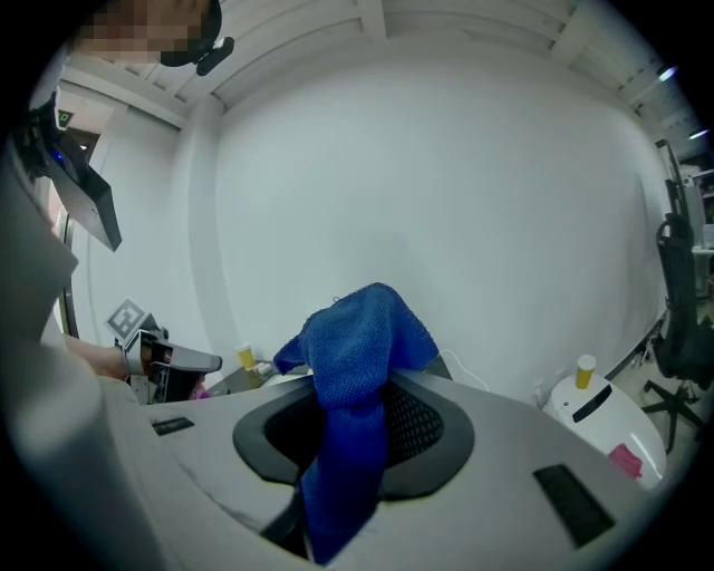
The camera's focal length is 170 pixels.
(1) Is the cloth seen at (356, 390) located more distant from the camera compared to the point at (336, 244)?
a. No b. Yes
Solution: a
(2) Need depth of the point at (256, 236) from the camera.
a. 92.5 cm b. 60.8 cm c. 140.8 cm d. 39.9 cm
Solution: a
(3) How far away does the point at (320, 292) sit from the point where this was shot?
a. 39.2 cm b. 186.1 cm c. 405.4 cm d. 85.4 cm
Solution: d
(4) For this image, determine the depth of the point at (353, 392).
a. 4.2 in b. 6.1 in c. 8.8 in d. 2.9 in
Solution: d
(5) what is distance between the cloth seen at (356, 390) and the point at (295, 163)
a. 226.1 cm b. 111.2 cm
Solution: b
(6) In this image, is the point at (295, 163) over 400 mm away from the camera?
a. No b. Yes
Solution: b
